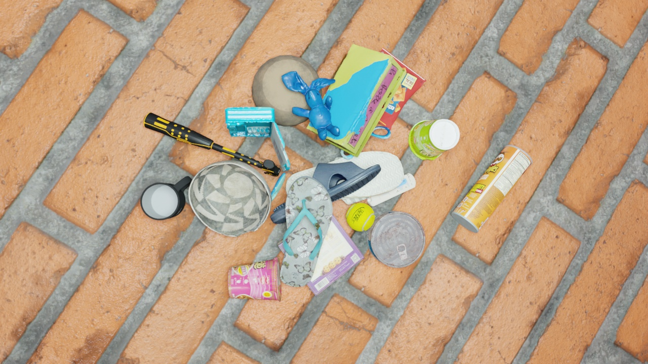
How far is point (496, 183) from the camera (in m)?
1.073
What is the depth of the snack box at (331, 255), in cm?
106.8
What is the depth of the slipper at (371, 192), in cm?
107.4
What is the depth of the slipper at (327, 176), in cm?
100.8
